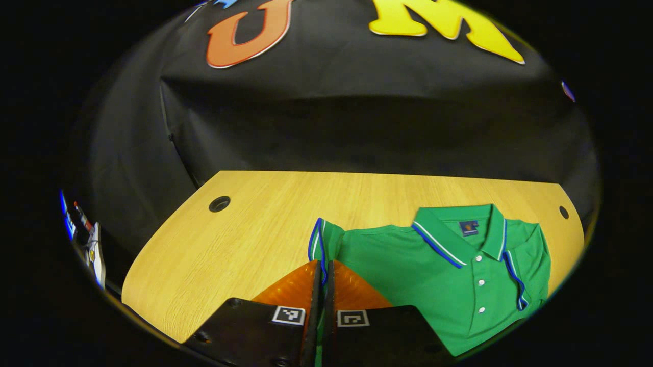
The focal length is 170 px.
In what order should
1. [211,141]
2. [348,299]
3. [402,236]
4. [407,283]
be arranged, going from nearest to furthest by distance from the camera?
[348,299], [407,283], [402,236], [211,141]

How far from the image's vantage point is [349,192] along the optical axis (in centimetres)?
29.3

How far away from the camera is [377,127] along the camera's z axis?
26.9 centimetres

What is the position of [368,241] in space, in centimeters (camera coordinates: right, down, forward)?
(5.6, 8.4, 20.4)

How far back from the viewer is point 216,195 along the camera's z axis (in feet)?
1.145

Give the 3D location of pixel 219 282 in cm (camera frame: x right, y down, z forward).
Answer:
(-15.2, 15.5, 15.5)

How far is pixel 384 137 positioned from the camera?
27.8cm

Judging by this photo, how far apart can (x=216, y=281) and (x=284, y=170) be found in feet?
1.027

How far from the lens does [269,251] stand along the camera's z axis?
0.204 meters

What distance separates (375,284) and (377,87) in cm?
32.8

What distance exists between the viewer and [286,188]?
329 millimetres

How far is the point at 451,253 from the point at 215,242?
36.5 centimetres

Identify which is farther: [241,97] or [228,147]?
[228,147]

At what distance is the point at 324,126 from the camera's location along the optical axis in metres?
0.297

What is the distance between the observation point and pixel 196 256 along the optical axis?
0.630ft

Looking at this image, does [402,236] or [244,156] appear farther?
[244,156]

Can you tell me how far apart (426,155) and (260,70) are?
0.396 m
